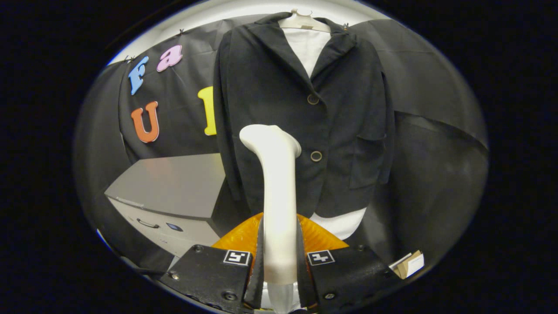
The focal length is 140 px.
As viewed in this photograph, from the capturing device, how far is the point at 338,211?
1.047 feet

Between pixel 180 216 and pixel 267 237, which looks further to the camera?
pixel 180 216

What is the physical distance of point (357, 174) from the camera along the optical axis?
0.292m

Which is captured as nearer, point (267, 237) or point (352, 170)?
point (267, 237)

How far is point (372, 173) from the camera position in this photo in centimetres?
29.4

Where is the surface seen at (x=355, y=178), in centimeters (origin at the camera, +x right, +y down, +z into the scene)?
(17.0, 5.1, 29.4)

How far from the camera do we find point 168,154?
2.149 feet

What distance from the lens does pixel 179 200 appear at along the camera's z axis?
0.767ft

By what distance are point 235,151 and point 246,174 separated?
5.9cm

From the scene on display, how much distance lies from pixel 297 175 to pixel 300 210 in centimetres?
10.1

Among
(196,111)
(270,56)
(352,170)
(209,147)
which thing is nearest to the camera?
(270,56)

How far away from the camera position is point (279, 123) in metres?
0.248

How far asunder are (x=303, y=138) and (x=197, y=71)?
2.249ft

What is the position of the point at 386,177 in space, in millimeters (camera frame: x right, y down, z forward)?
(319, 63, 341)

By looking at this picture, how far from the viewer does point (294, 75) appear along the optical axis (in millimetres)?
201

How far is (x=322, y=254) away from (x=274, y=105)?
25.0 cm

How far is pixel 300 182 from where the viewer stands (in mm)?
288

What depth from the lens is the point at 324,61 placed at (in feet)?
0.631

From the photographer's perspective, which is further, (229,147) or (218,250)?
(229,147)

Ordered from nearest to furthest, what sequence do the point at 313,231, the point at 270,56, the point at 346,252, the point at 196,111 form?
the point at 346,252 → the point at 313,231 → the point at 270,56 → the point at 196,111

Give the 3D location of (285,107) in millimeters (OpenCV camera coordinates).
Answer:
(5, -107, 238)

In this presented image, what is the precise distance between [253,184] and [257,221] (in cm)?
17.4

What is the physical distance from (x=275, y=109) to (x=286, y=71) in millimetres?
86
